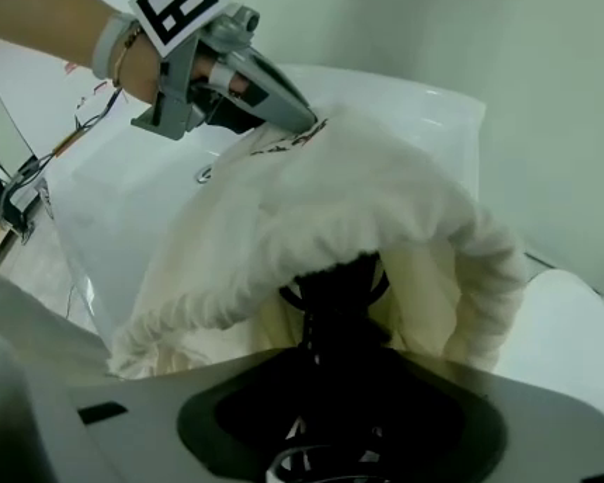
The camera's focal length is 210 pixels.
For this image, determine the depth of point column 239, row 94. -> 16.0 cm
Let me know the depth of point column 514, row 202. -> 38.3 cm
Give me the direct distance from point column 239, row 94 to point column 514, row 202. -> 64.7 cm
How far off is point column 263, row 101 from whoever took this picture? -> 16.7 cm
